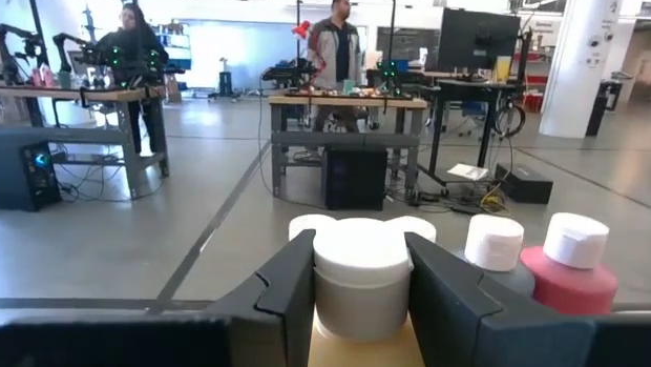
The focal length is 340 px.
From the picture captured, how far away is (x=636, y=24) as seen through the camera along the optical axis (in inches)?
196.05

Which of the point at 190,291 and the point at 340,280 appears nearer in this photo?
the point at 340,280

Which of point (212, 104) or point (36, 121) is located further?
point (212, 104)

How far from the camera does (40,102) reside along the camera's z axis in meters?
2.953

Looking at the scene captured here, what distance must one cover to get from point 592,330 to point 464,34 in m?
3.020

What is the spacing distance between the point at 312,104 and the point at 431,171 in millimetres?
1291

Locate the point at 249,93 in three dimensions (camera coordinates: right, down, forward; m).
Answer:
(-1.305, -1.551, 5.854)

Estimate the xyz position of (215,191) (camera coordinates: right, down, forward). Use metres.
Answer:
(-0.932, 0.071, 2.896)

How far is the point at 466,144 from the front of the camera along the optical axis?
4389 millimetres

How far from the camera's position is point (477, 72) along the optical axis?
2799 millimetres

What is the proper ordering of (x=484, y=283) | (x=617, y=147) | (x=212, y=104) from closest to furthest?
(x=484, y=283), (x=617, y=147), (x=212, y=104)

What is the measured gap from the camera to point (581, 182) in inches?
134.20

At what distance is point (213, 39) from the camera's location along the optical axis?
5.642 metres

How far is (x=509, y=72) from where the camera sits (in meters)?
2.668

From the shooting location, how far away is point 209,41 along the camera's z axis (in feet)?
18.571

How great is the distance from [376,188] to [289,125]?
92.6 centimetres

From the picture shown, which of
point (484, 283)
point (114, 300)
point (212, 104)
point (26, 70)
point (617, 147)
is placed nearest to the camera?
point (484, 283)

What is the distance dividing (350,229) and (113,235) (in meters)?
2.501

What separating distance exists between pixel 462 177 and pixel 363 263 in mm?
3226

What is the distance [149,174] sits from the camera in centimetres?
321.2

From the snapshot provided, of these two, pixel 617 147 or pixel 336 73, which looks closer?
pixel 336 73

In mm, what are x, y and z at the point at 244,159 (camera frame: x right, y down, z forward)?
(-886, -264, 3720)

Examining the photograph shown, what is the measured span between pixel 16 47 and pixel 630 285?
14.729ft
